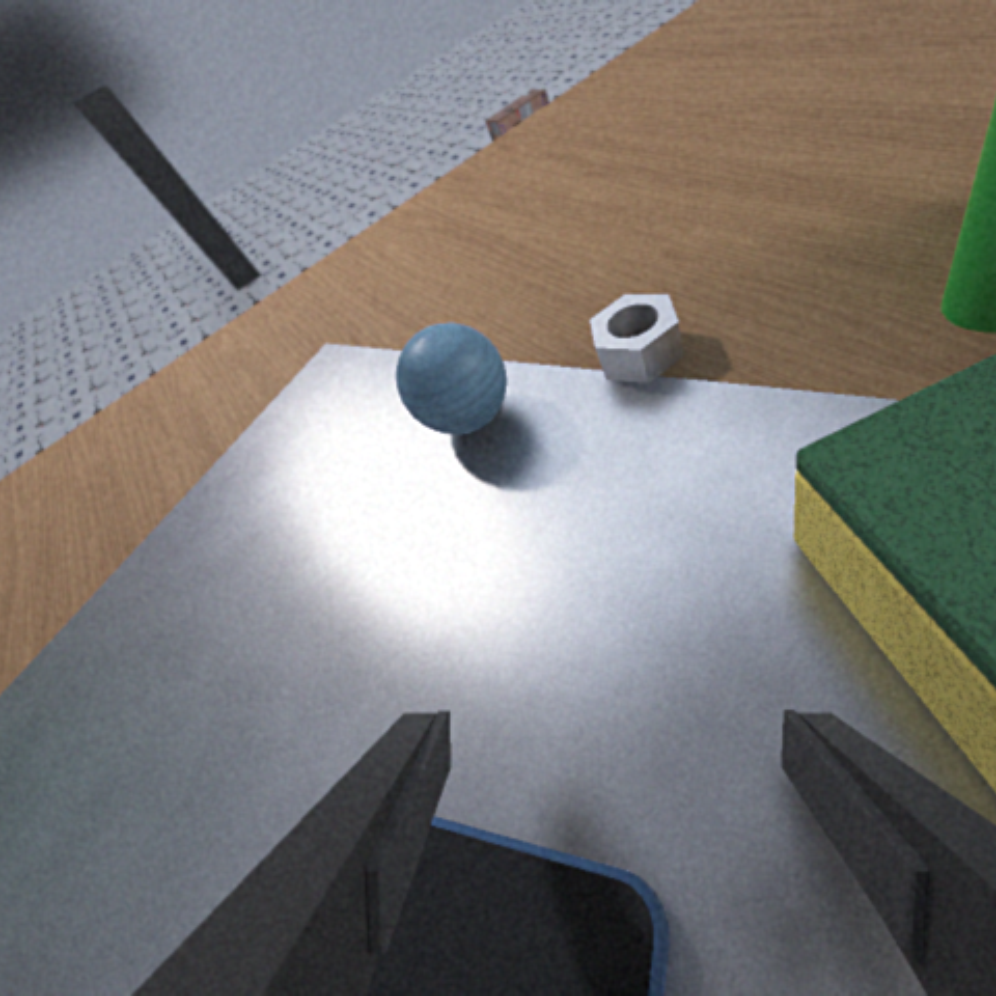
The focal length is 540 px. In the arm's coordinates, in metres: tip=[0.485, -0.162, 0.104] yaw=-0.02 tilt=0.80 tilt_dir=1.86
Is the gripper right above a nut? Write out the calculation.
Nut: at (644, 349)
Where the gripper would land, going straight down: (646, 770)
Offset right in the picture ≈ 0.015 m
Offset up in the picture ≈ 0.138 m
Picture right, in the arm's axes = (cos(yaw), sin(yaw)) = (cos(-0.02), sin(-0.02)) = (1.000, -0.020)
Picture up, in the arm's axes = (-sin(yaw), cos(yaw)) = (0.020, 1.000)
Move = offset right · picture right + offset up · picture up = 0.015 · (1.000, -0.020) + 0.138 · (0.020, 1.000) = (0.018, 0.138) m
Target = tip + move = (0.485, -0.162) + (0.018, 0.138) = (0.503, -0.024) m
Length of the move = √(0.018² + 0.138²) = 0.139 m
Lined up (within 0.02 m)? 0.139 ≥ 0.02, so no
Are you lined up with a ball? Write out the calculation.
Ball: at (451, 378)
Where the gripper would land, going straight down: (646, 770)
Offset right in the picture ≈ -0.053 m
Offset up in the picture ≈ 0.125 m
Picture right, in the arm's axes = (cos(yaw), sin(yaw)) = (cos(-0.02), sin(-0.02)) = (1.000, -0.020)
Picture up, in the arm's axes = (-sin(yaw), cos(yaw)) = (0.020, 1.000)
Move = offset right · picture right + offset up · picture up = -0.053 · (1.000, -0.020) + 0.125 · (0.020, 1.000) = (-0.050, 0.126) m
Target = tip + move = (0.485, -0.162) + (-0.050, 0.126) = (0.435, -0.036) m
Length of the move = √((-0.050)² + 0.126²) = 0.136 m
Lined up (within 0.02 m)? 0.136 ≥ 0.02, so no
